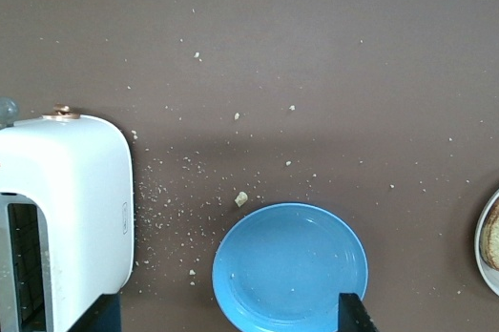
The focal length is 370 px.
Question: vertical offset, wrist-cam image, gripper line to the toaster at pixel (x=51, y=176)
Answer: 3.8 cm up.

Question: how far the blue plate at pixel (x=290, y=257) from gripper fingers
Answer: 33.2 cm.

Question: What's the along-axis gap between the gripper tips and the toaster at pixel (x=51, y=176)?
Answer: 14.5 cm.

Question: How far to the side of the end effector does the toaster at pixel (x=51, y=176) lie?
Answer: 15.9 cm left.

